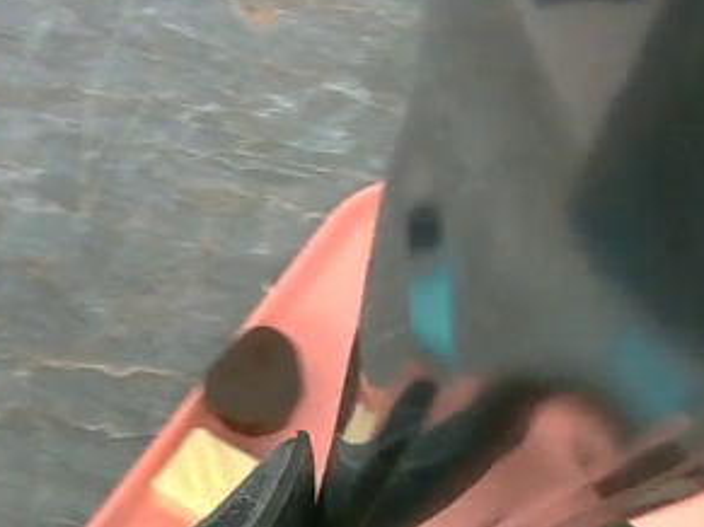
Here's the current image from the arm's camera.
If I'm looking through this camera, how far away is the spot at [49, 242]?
35.2 cm from the camera.
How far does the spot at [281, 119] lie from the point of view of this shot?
Estimated at 38.1 cm.
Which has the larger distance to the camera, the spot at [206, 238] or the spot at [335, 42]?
The spot at [335, 42] is the more distant one.
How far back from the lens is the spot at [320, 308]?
About 32.8 cm.
